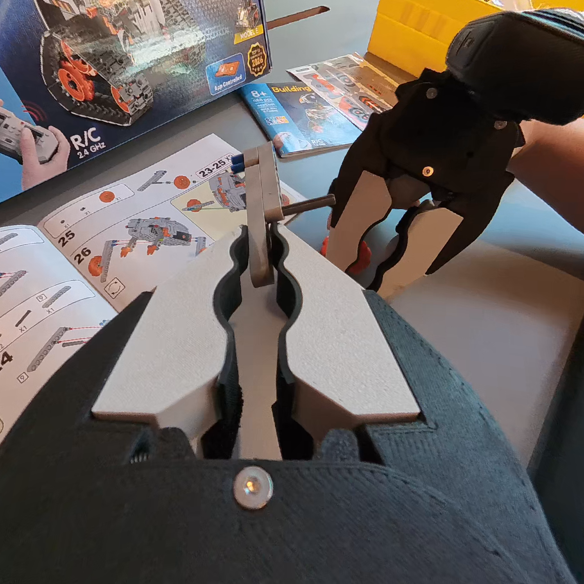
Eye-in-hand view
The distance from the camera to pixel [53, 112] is 20.9 cm.
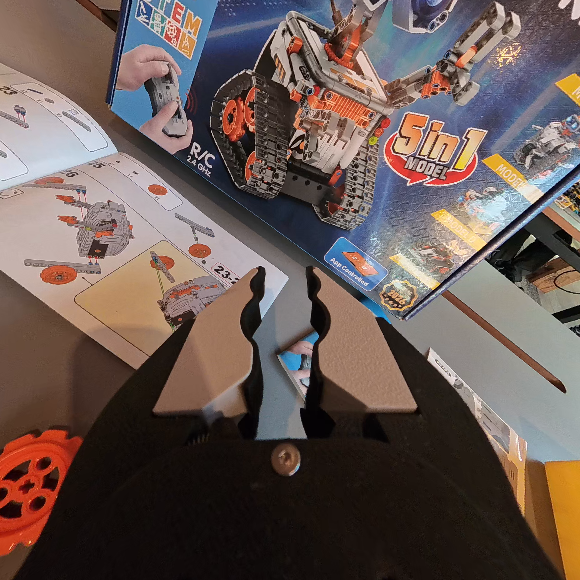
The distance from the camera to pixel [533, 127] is 15.1 cm.
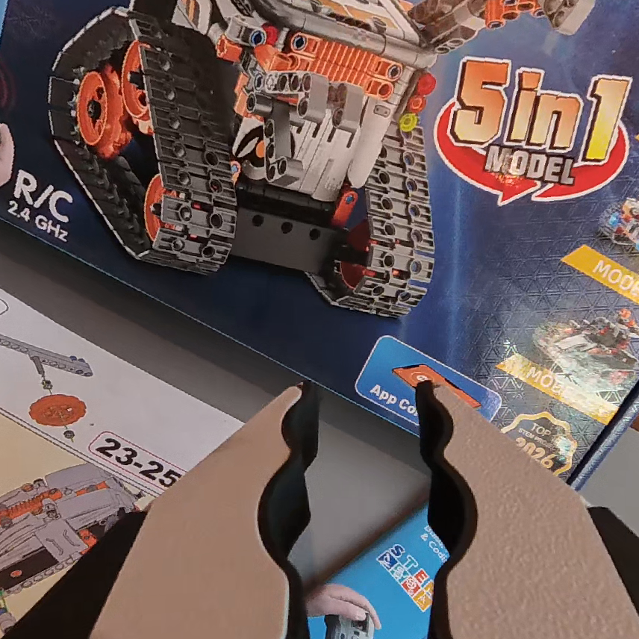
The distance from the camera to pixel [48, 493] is 19.1 cm.
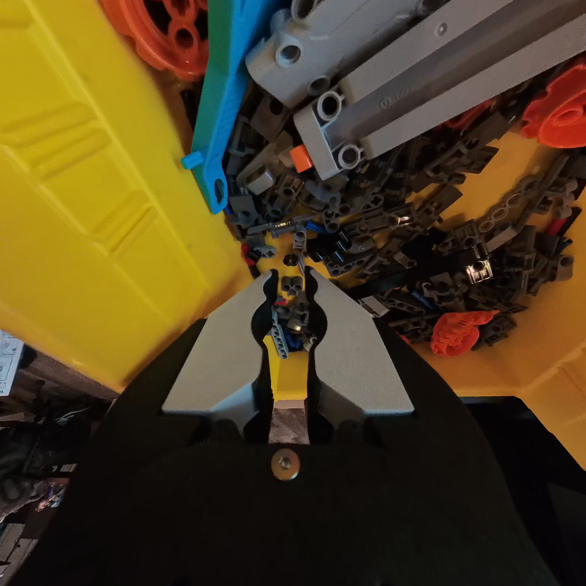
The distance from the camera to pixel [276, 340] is 21.2 cm.
